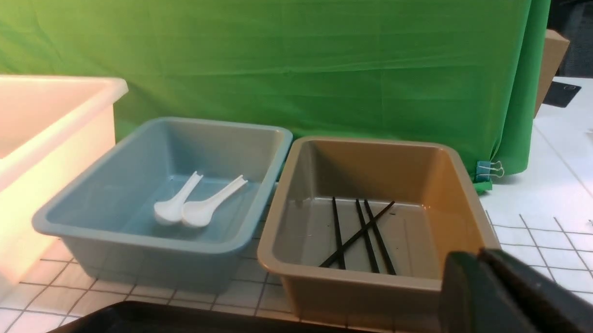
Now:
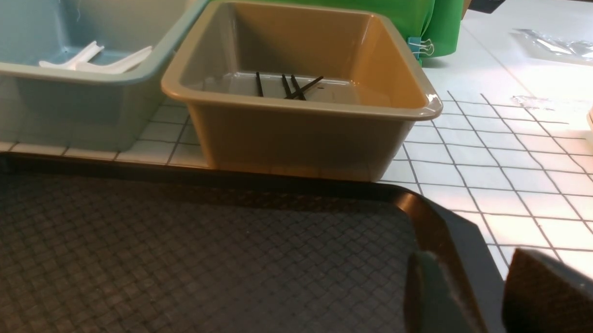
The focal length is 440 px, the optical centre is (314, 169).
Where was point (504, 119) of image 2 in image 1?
[579, 252]
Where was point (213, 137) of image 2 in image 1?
[298, 297]
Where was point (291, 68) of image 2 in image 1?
[364, 192]
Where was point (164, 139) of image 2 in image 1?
[254, 279]
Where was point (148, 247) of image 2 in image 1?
out of view
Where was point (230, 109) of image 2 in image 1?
[314, 280]
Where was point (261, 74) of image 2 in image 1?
[337, 199]
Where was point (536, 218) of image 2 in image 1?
out of view
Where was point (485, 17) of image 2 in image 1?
[559, 113]
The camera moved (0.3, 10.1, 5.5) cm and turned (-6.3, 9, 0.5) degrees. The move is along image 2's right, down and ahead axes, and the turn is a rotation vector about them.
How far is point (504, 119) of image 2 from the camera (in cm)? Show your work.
Match in image 1: (579, 252)
Lens distortion: small
With the camera's turn undone = (579, 252) rotated by (6.3, -9, -0.5) degrees = (490, 196)
Shift in y = 196 - 119 = 77 px
Pixels from centre = 196 - 169 = 27 px
Depth = (focal length * move down - pixels from centre * move ahead) / shift = (440 * 10.1 - 27 * 5.5) / 77 = (4444 - 148.5) / 77 = 4295.5 / 77 = 55.8 cm
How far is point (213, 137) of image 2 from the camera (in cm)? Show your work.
Match in image 1: (298, 297)
Lens distortion: small
With the camera's turn undone = (298, 297) rotated by (6.3, -9, -0.5) degrees = (230, 248)
Shift in y = 248 - 137 = 111 px
Pixels from centre = 248 - 169 = 79 px
Depth = (focal length * move down - pixels from centre * move ahead) / shift = (440 * 10.1 - 79 * 5.5) / 111 = (4444 - 434.5) / 111 = 4009.5 / 111 = 36.1 cm
